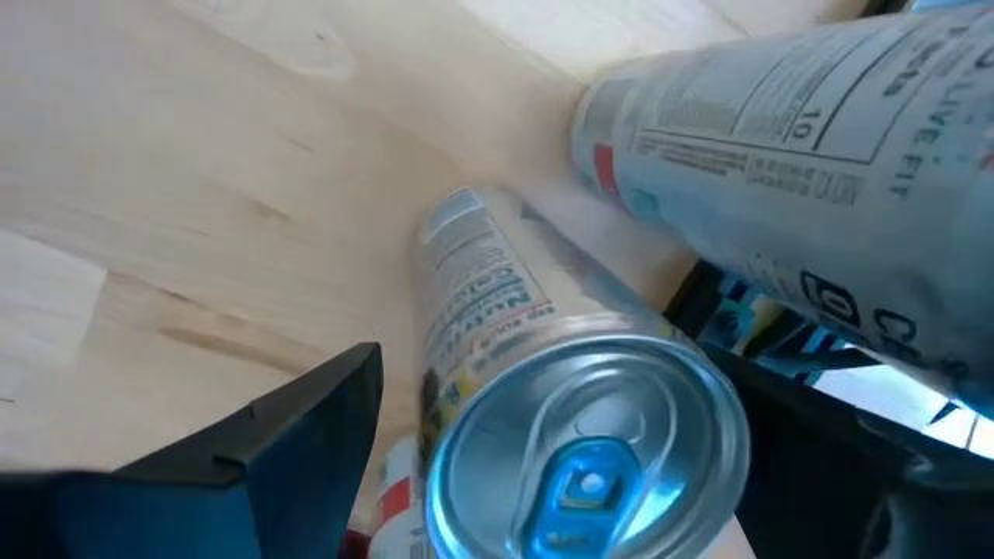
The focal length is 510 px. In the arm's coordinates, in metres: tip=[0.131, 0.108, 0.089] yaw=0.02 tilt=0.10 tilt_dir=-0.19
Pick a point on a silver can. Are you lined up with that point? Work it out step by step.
Silver can: pixel (583, 443)
Where the gripper would land: (544, 364)
Error right in the picture ≈ 0.000 m
Error up in the picture ≈ 0.006 m (measured parallel to the ground, though from here the point appears below the landing spot)
Picture right, in the arm's axes = (cos(yaw), sin(yaw)) = (cos(0.02), sin(0.02)) = (1.000, 0.020)
Picture up, in the arm's axes = (-sin(yaw), cos(yaw)) = (-0.020, 1.000)
Move = error right × picture right + error up × picture up = 0.000 × (1.000, 0.020) + 0.006 × (-0.020, 1.000) = (0.000, 0.006) m
Target = tip + move = (0.131, 0.108) + (0.000, 0.006) = (0.131, 0.114) m
Distance to move = √(0.000² + 0.006²) = 0.006 m
Lined up (within 0.02 m)? 0.006 < 0.02, so yes
